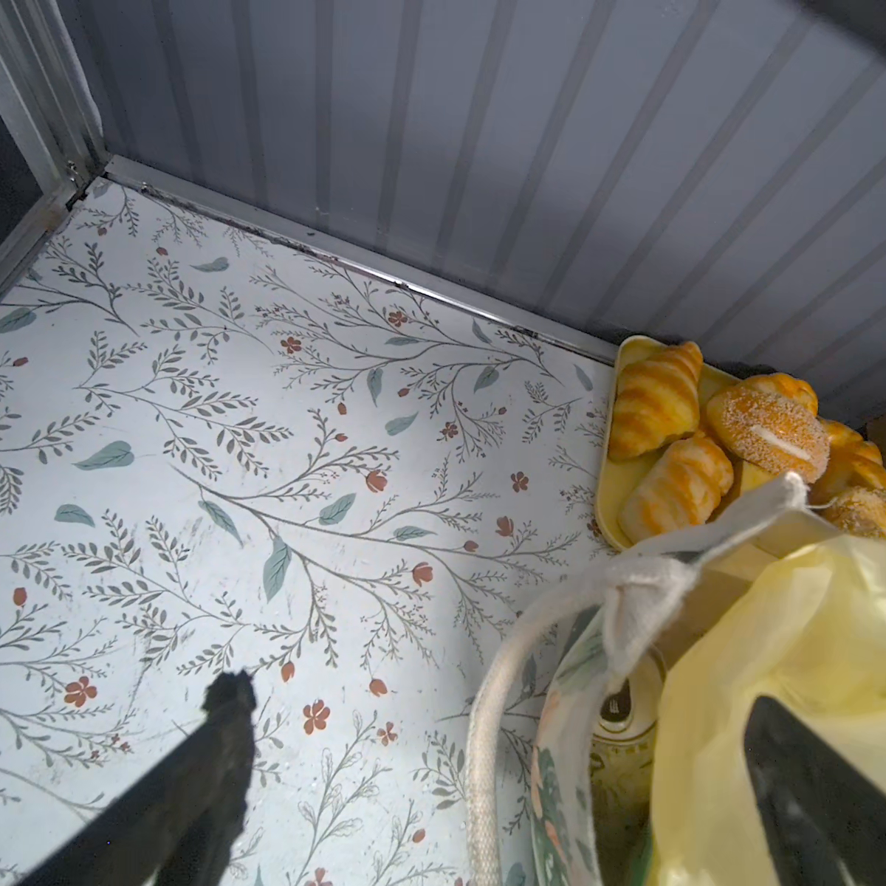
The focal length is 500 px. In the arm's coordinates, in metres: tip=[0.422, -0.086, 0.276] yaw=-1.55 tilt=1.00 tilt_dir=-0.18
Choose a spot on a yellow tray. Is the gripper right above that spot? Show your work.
Yellow tray: at (621, 475)
Where the gripper would land: (367, 734)
Gap right in the image ≈ 0.198 m
Gap up in the image ≈ 0.188 m
Image right, in the arm's axes = (cos(yaw), sin(yaw)) = (cos(-1.55), sin(-1.55)) = (0.021, -1.000)
Image up, in the arm's axes = (-sin(yaw), cos(yaw)) = (1.000, 0.021)
Move = gap right · image right + gap up · image up = 0.198 · (0.021, -1.000) + 0.188 · (1.000, 0.021) = (0.192, -0.194) m
New position = tip + move = (0.422, -0.086) + (0.192, -0.194) = (0.614, -0.280) m
Length of the move = √(0.192² + (-0.194)²) = 0.273 m
Lined up (within 0.02 m)? 0.273 ≥ 0.02, so no
